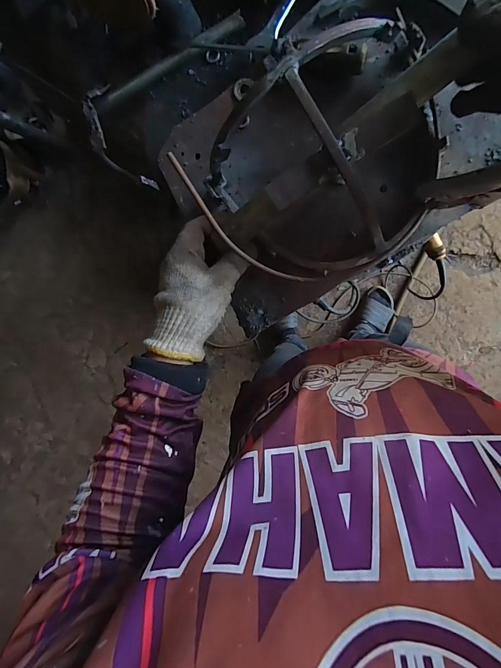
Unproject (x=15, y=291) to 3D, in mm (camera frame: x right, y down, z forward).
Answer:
(-963, -189, 1433)

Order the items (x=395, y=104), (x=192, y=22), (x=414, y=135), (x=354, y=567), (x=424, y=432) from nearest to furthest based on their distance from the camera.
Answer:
(x=354, y=567)
(x=424, y=432)
(x=395, y=104)
(x=414, y=135)
(x=192, y=22)

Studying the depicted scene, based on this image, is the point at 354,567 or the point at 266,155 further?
the point at 266,155

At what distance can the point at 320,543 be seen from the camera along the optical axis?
199mm

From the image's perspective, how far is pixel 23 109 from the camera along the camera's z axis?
4.091 feet

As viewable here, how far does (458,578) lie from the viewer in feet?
0.53

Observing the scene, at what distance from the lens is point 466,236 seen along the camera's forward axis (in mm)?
1048

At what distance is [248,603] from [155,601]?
5.1 cm

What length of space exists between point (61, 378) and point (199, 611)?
5.378 ft

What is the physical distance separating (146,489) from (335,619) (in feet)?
0.64

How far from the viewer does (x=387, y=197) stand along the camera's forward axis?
1.171ft

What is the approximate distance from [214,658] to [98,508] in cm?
17.7

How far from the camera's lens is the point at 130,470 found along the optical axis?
30.9 centimetres

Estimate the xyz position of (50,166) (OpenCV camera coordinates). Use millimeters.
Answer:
(-799, -682, 1326)

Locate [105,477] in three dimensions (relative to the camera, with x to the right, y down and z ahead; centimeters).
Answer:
(-12.1, 11.8, 30.9)

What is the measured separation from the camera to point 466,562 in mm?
167

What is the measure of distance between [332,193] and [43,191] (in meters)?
1.47

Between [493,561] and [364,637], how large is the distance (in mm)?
67

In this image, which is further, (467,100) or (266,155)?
(266,155)

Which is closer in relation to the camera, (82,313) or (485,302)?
(485,302)

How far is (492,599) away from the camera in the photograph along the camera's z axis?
0.497 ft

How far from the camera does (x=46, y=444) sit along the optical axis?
160.1cm

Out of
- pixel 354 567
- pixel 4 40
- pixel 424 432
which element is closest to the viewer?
pixel 354 567
